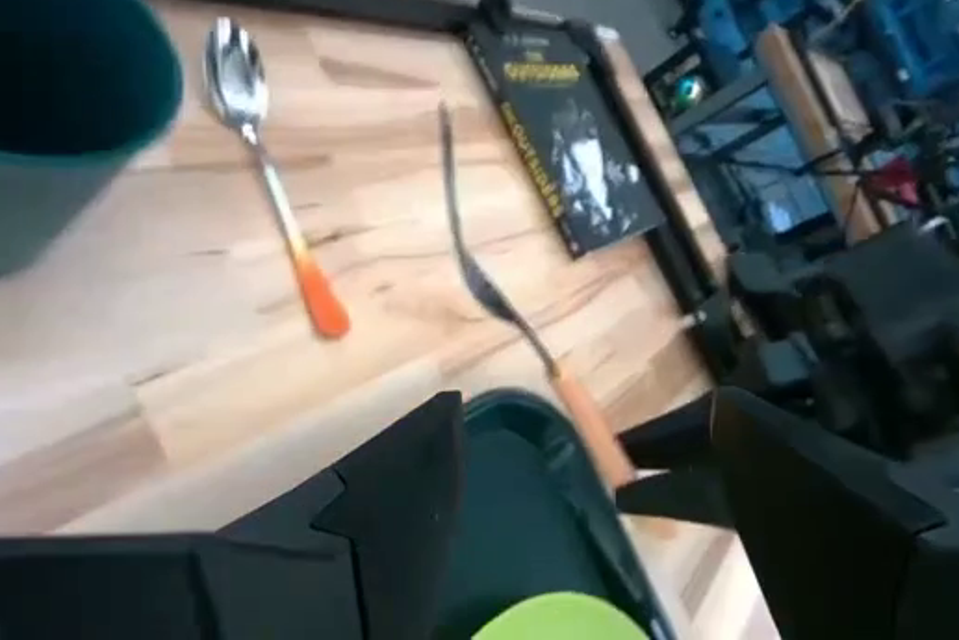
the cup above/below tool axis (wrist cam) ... 0.067m up
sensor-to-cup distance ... 0.191m
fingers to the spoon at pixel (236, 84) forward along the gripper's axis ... 0.231m
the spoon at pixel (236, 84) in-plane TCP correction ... 0.163m left, 0.061m up
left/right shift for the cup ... 0.164m left
